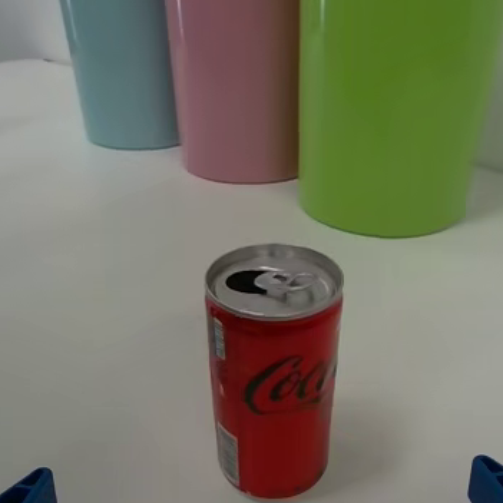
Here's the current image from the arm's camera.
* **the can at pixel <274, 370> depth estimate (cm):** 21
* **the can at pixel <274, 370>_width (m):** 0.05
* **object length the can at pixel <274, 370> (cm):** 11
